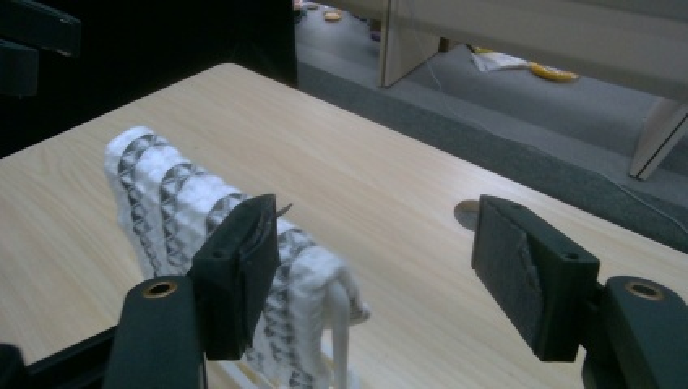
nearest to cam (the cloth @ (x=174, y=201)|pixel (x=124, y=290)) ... the cloth @ (x=174, y=201)
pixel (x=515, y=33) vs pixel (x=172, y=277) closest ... pixel (x=172, y=277)
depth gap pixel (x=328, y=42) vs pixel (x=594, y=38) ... 100.6 centimeters
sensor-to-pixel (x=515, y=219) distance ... 8.3 centimeters
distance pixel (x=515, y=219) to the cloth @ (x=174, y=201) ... 13.8 centimeters
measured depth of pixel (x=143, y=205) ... 17.6 centimeters
